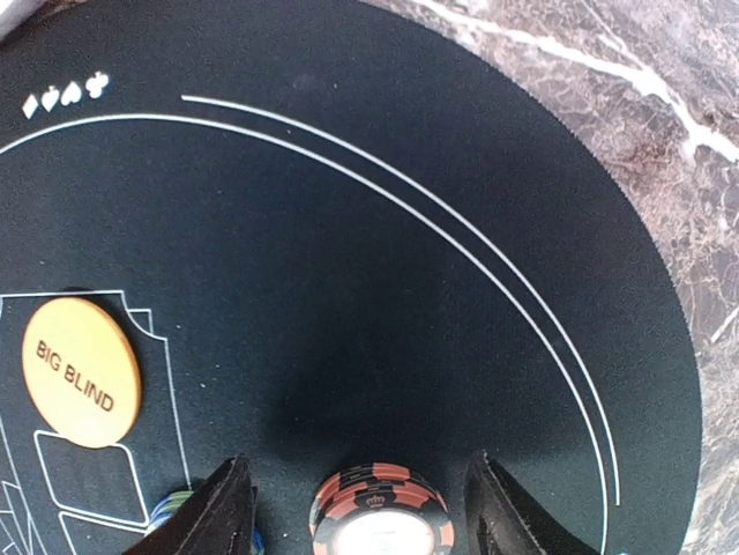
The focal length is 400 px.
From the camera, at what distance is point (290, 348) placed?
10.4cm

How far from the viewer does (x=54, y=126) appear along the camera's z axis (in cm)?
10.0

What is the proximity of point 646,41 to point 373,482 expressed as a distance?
182 millimetres

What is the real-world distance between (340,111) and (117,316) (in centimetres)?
8.8

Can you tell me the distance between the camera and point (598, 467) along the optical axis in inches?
4.27

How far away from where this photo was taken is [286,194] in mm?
103

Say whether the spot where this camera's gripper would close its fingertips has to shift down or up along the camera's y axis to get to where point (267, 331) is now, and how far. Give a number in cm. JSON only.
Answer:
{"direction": "up", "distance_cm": 3.8}

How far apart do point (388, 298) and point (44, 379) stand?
0.116m

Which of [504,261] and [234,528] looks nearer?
[234,528]

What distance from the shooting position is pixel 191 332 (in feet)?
0.340

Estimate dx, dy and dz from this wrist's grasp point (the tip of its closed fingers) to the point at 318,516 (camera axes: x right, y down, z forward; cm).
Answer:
(-1.2, 1.5, 0.5)

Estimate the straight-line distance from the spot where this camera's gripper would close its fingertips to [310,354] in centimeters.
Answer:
3.6

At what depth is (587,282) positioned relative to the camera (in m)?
0.106

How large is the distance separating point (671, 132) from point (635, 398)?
0.317ft

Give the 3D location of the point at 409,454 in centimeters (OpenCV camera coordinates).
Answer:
(1.5, 5.1, 10.6)

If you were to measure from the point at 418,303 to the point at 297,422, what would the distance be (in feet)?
0.155

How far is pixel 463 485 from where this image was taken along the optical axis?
0.351 ft

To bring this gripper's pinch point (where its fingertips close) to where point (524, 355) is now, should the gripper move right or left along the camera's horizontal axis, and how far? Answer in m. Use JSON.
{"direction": "right", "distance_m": 0.047}

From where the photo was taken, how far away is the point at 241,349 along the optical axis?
0.104 metres

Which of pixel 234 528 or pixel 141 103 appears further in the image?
pixel 141 103

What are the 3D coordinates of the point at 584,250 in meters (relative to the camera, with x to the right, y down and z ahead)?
(0.068, -0.008, 0.106)

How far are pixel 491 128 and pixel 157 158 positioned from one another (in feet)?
0.318

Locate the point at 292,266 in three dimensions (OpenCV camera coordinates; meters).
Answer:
(-0.018, -0.003, 0.104)

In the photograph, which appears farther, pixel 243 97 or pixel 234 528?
pixel 243 97

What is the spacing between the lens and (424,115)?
4.06 inches
